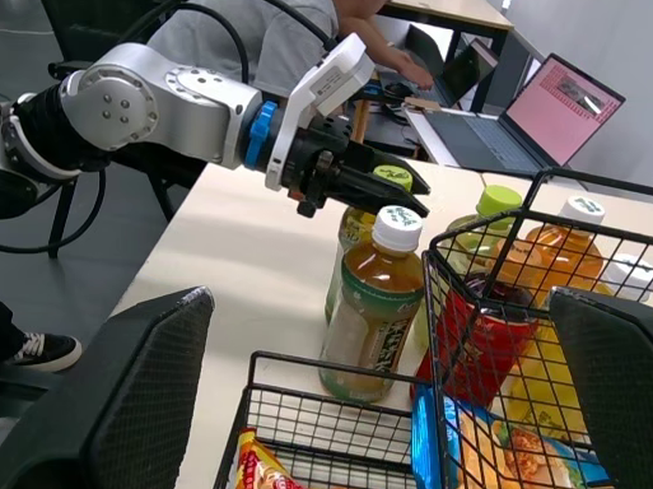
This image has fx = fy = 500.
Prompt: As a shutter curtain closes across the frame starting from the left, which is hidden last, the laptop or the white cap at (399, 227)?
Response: the laptop

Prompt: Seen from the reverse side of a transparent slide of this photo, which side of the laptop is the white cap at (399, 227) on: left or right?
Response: right

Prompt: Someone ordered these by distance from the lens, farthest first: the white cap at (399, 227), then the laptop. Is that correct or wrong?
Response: wrong

